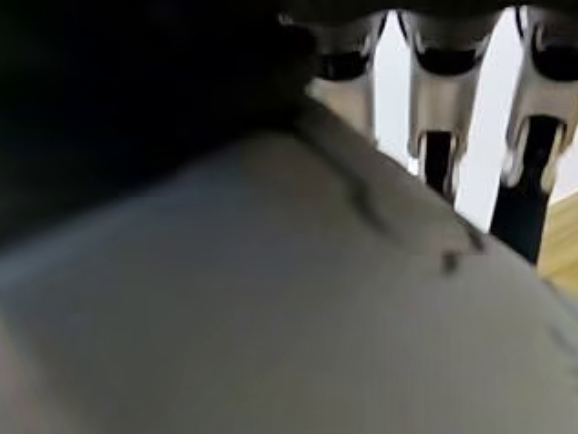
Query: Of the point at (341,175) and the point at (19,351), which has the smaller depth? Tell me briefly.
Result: The point at (19,351) sits closer.
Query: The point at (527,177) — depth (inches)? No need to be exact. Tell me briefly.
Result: 6 inches from the camera.
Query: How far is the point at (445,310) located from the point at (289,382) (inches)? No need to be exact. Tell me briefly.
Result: It comes to 1 inch.
